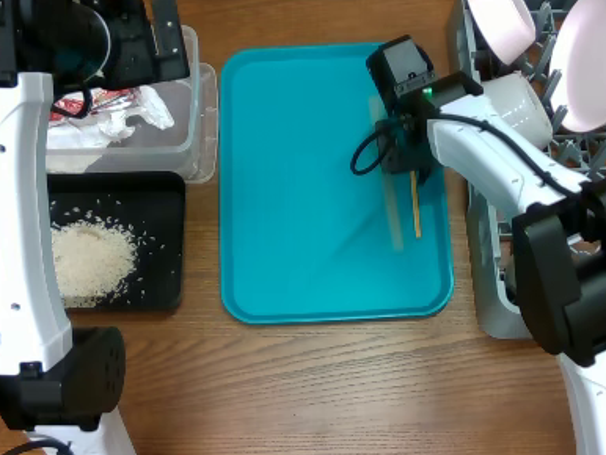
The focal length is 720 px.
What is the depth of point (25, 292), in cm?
42.0
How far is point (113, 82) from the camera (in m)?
0.56
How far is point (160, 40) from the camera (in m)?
0.58
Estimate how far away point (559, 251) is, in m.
0.54
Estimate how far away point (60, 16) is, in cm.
43.1
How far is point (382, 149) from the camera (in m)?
0.89
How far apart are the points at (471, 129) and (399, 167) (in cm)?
24.0
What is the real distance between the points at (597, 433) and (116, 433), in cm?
41.0
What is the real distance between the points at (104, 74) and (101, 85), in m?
0.01
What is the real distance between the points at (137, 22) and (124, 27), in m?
0.01
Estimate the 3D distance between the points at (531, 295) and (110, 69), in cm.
37.7
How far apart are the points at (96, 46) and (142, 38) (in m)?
0.05
